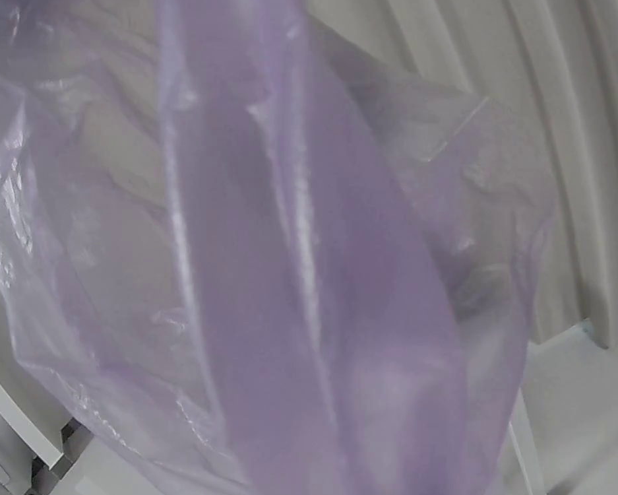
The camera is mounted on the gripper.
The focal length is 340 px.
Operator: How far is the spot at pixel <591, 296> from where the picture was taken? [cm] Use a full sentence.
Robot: The z-distance from the camera to the spot at pixel <591, 296> is 60.1 cm.
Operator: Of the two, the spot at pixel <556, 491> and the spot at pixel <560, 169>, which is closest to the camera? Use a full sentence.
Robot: The nearer to the camera, of the spot at pixel <556, 491> and the spot at pixel <560, 169>, is the spot at pixel <556, 491>.
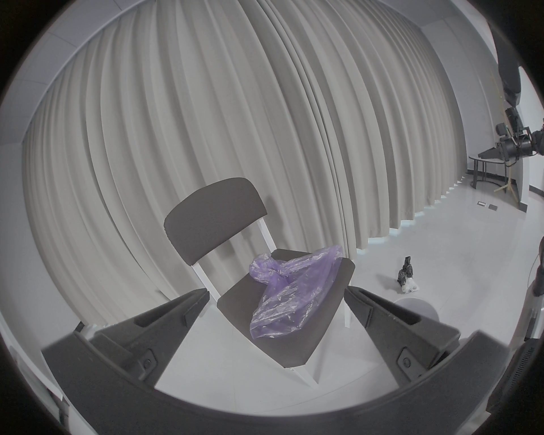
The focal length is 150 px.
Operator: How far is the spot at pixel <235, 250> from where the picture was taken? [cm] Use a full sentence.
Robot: The z-distance from the camera to the spot at pixel <235, 250> is 90.4 cm.
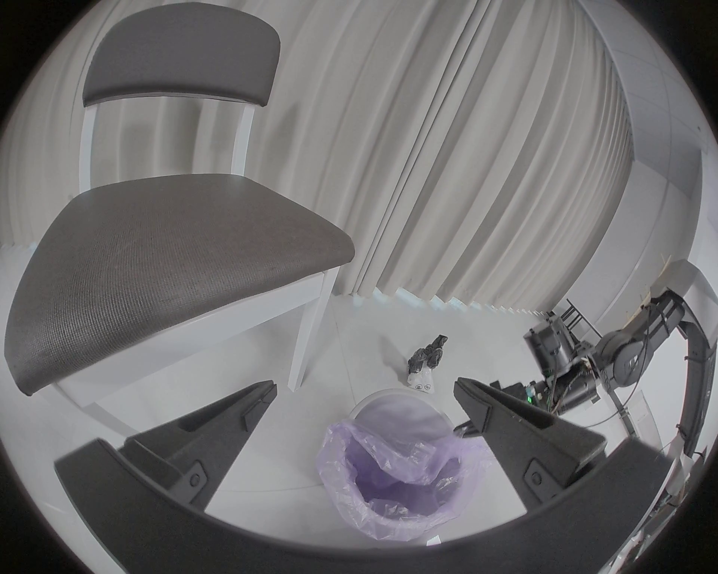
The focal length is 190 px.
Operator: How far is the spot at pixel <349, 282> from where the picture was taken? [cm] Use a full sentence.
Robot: The z-distance from the camera to the spot at pixel <349, 282> is 81.5 cm.
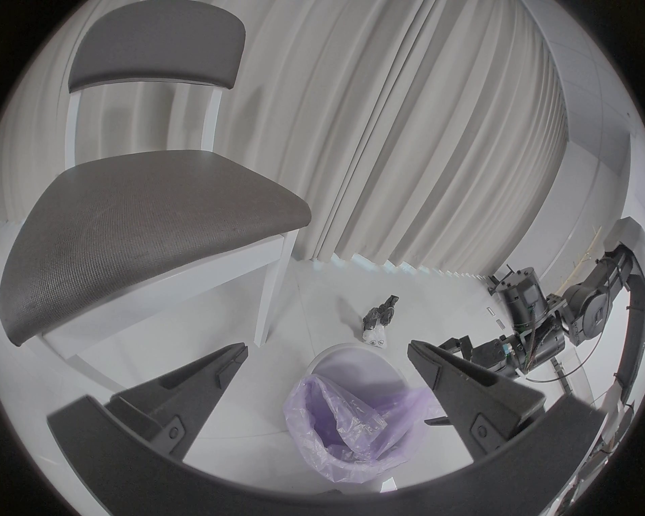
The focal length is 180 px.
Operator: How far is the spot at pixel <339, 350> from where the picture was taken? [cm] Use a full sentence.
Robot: The z-distance from the camera to the spot at pixel <339, 350> is 31.5 cm.
